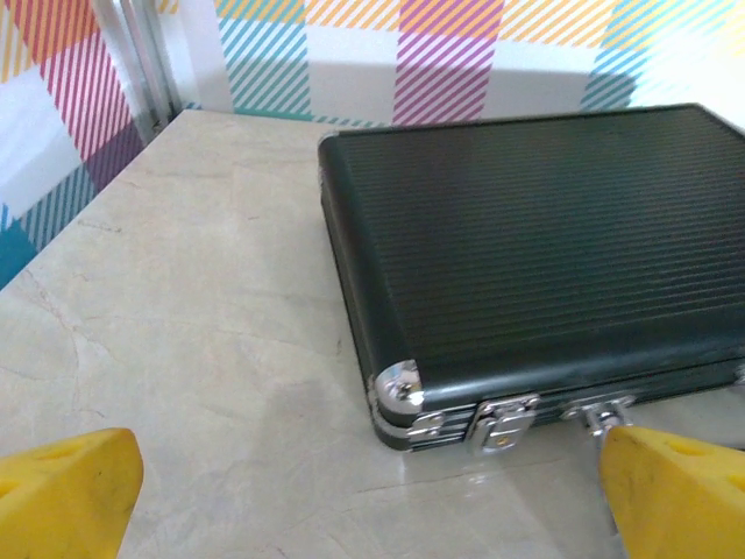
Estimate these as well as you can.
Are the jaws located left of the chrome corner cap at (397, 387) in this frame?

Yes.

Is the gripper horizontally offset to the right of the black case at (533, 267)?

No.

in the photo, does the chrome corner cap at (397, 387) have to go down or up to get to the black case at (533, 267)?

Up.

